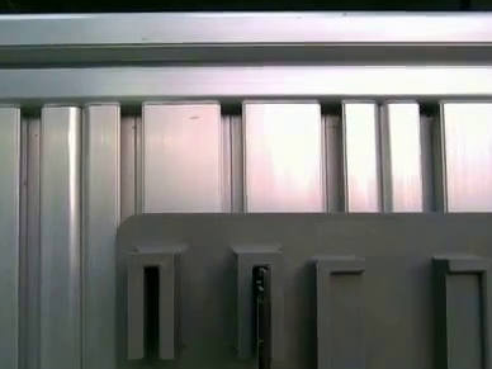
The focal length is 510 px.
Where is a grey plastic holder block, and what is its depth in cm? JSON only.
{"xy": [340, 316], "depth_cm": 17.8}
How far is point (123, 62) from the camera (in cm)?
20.0
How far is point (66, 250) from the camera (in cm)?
19.3
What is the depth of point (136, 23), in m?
0.195
